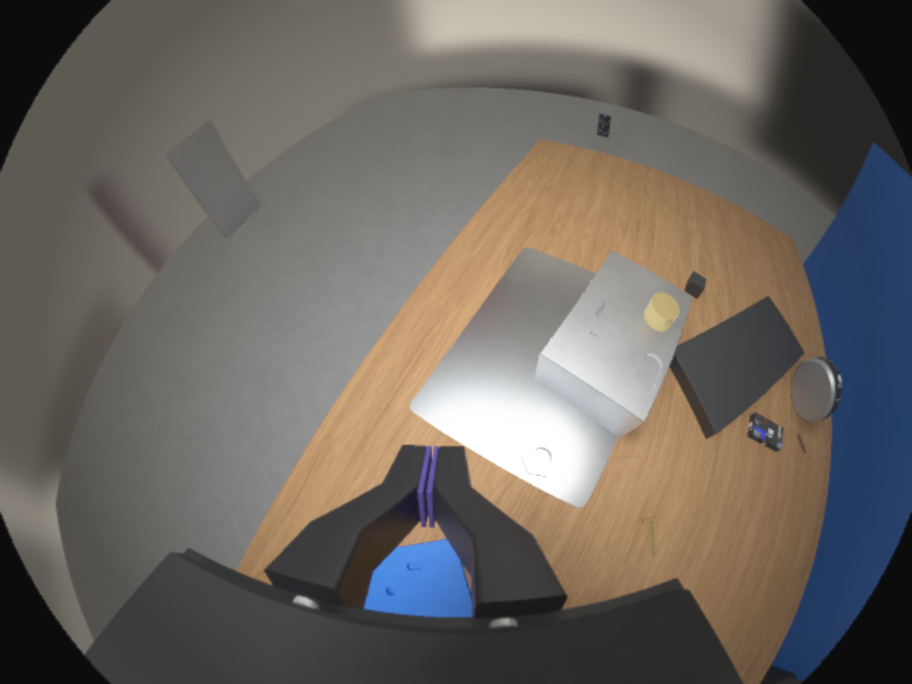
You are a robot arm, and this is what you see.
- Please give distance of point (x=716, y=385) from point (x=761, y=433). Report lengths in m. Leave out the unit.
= 0.10
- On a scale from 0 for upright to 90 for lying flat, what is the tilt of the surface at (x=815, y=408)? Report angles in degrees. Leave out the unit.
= 0
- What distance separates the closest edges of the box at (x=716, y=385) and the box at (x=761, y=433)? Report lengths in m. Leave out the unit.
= 0.01
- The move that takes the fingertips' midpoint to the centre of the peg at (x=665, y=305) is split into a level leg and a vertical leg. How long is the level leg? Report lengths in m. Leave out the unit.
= 0.24
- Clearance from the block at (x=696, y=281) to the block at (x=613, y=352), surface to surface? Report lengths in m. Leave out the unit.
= 0.07
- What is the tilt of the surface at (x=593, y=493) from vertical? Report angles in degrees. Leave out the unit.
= 86
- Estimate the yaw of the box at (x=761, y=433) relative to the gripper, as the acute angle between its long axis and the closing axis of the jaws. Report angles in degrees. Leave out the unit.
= 31
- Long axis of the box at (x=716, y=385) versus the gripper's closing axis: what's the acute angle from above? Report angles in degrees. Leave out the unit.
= 17
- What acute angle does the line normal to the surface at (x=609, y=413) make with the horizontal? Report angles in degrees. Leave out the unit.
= 0
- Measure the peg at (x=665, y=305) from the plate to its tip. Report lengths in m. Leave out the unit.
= 0.02
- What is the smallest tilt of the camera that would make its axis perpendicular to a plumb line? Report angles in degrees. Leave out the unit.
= 59
